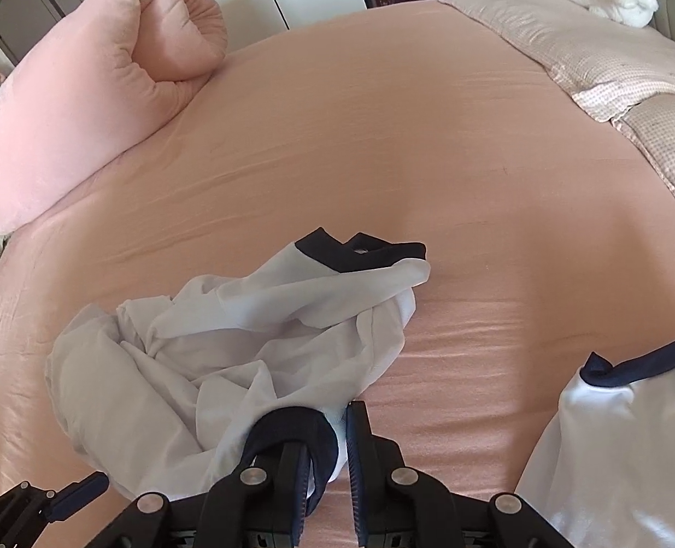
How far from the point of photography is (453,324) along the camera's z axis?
184 millimetres

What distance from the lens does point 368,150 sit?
29.5 centimetres

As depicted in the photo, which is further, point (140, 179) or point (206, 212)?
point (140, 179)

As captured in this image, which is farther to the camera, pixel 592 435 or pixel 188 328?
pixel 188 328

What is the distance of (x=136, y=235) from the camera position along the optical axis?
0.349 metres

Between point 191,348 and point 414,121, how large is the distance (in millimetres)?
282

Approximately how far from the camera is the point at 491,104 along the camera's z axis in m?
0.297

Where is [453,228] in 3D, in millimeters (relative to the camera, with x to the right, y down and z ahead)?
(79, -33, 221)

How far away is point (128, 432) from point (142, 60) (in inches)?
26.22

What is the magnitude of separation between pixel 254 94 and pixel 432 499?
0.555 meters

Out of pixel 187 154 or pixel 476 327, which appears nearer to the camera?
pixel 476 327

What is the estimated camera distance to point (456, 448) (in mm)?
145

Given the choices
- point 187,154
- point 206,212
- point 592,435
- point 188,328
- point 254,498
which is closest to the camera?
point 254,498

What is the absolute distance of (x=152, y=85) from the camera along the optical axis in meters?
0.472

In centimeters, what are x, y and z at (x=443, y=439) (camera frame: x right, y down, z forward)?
(5.4, 8.2, 15.0)

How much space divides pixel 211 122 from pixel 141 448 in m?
0.471

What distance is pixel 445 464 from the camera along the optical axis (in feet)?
0.467

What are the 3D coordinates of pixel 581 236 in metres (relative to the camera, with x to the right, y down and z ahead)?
(0.167, -0.032, 0.188)

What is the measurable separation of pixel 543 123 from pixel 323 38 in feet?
1.689

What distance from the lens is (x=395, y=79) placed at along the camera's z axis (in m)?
0.373

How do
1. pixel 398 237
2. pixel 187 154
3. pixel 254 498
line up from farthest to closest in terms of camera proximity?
pixel 187 154 → pixel 398 237 → pixel 254 498

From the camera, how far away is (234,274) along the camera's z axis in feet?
0.841

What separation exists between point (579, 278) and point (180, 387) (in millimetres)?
244
